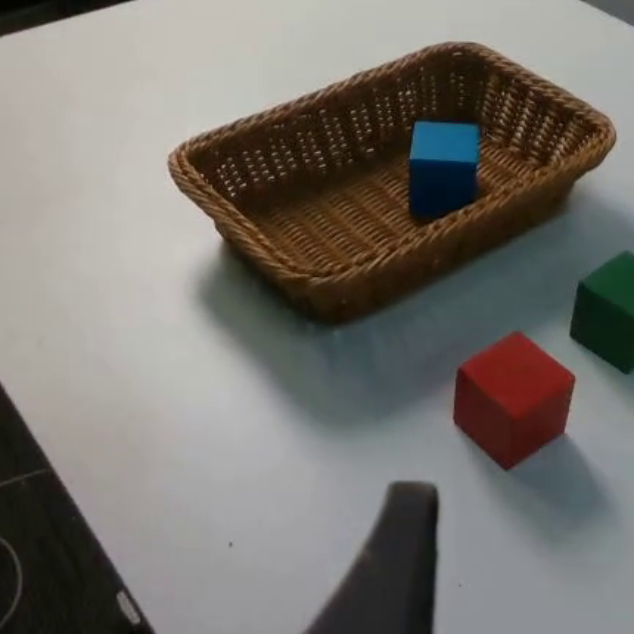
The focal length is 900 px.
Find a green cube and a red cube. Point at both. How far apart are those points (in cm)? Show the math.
Green cube: pixel (627, 308), depth ≈ 55.6 cm
Red cube: pixel (513, 395), depth ≈ 49.9 cm
Gap in the image plane ≈ 9.0 cm
Depth gap = 55.6 - 49.9 = 5.7 cm
Total distance = √(gap in the image plane² + depth gap²) = √(9.0² + 5.7²) = 10.7 cm
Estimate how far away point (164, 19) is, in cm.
93.3
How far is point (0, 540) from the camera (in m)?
1.329
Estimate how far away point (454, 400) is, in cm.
56.2
